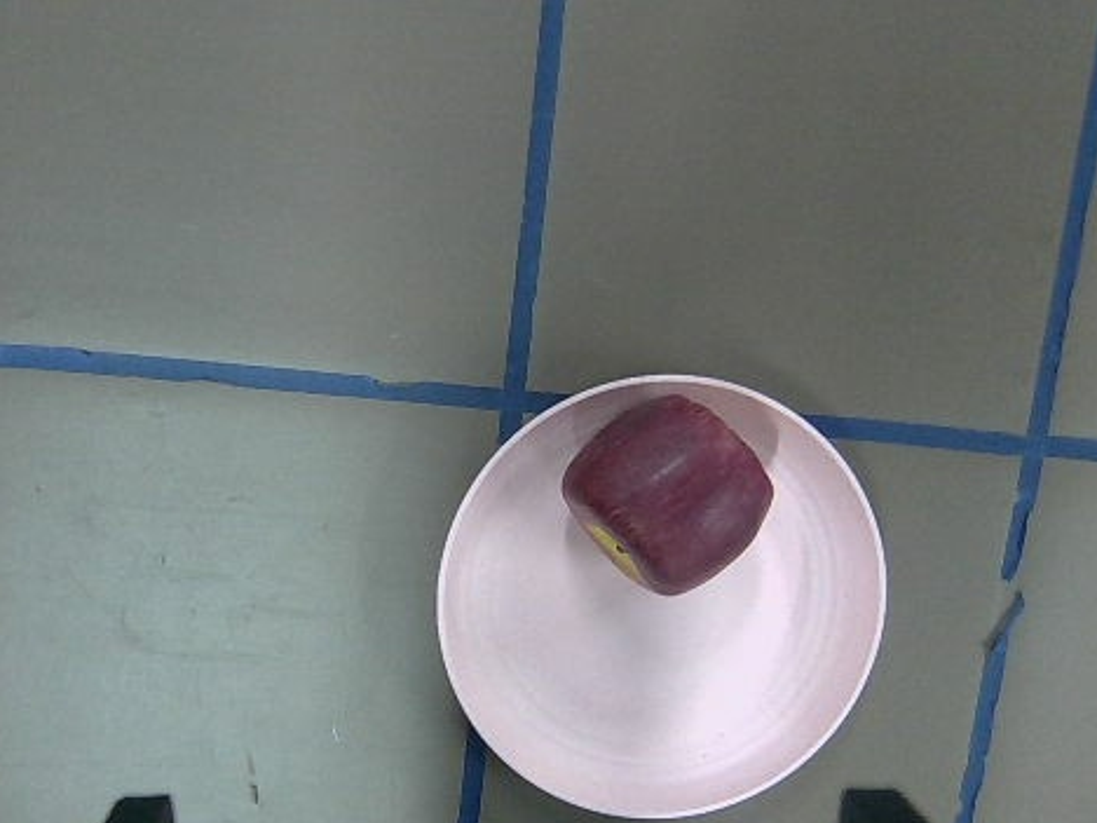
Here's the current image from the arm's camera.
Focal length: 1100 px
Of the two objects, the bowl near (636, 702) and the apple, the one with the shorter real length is the apple.
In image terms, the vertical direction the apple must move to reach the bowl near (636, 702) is down.
